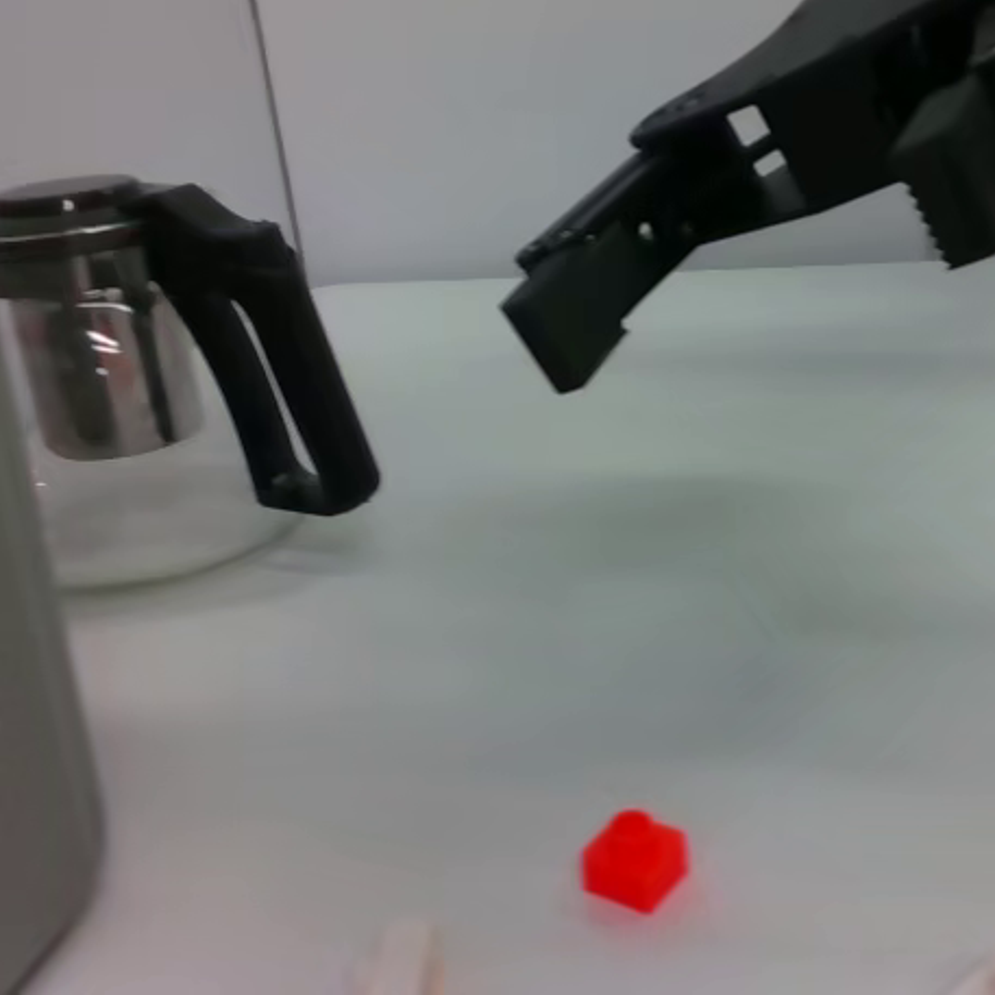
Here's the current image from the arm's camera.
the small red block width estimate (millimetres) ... 20
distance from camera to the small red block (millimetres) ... 261
